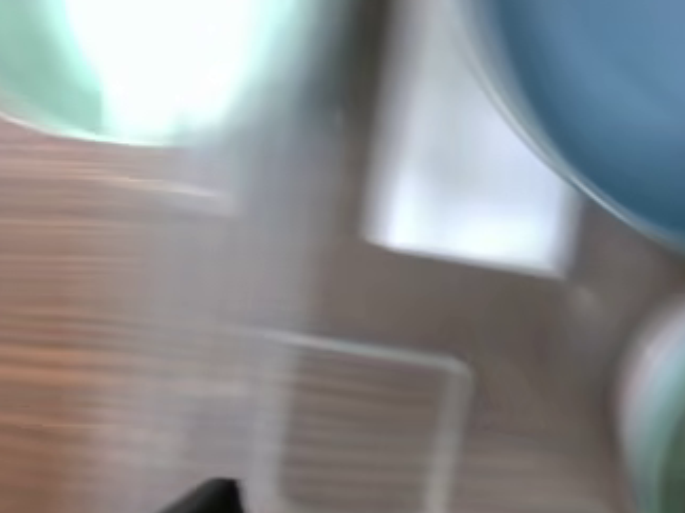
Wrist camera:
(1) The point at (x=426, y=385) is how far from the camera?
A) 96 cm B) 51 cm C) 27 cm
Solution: C) 27 cm
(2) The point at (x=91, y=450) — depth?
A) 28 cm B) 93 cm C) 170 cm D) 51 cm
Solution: A) 28 cm
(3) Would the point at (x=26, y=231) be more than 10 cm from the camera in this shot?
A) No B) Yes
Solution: B) Yes
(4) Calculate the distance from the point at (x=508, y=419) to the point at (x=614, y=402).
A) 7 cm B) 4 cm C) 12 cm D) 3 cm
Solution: B) 4 cm
